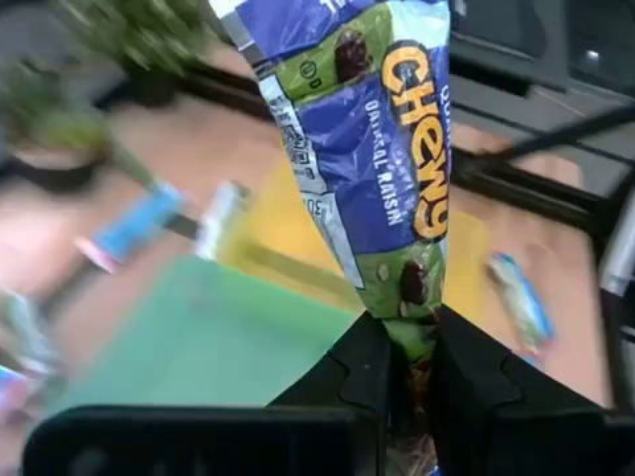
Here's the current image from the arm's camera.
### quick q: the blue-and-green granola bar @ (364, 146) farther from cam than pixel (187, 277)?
no

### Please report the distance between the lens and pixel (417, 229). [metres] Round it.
0.07 metres

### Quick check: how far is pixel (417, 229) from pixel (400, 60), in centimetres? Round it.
3 centimetres

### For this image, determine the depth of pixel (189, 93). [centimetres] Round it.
71 centimetres

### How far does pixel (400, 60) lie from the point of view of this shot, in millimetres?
66 millimetres

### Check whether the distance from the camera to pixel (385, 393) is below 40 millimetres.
no

